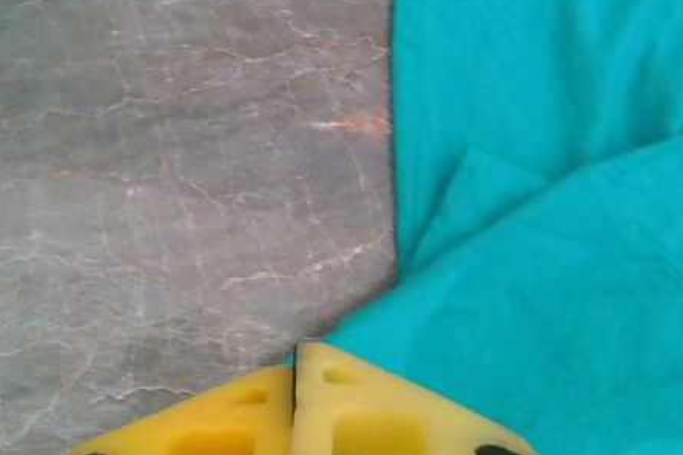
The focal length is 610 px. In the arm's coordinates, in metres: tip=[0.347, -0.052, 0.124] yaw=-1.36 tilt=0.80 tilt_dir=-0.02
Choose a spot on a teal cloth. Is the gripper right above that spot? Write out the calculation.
Teal cloth: pixel (591, 39)
Spot straight below the gripper: (222, 369)
Error right in the picture ≈ 0.157 m
Error up in the picture ≈ 0.134 m
Picture right, in the arm's axes = (cos(yaw), sin(yaw)) = (cos(-1.36), sin(-1.36)) = (0.209, -0.978)
Picture up, in the arm's axes = (-sin(yaw), cos(yaw)) = (0.978, 0.209)
Move = error right × picture right + error up × picture up = 0.157 × (0.209, -0.978) + 0.134 × (0.978, 0.209) = (0.164, -0.126) m
Goal = tip + move = (0.347, -0.052) + (0.164, -0.126) = (0.511, -0.178) m
Distance to move = √(0.164² + (-0.126)²) = 0.207 m
Lined up (within 0.02 m)? 0.207 ≥ 0.02, so no
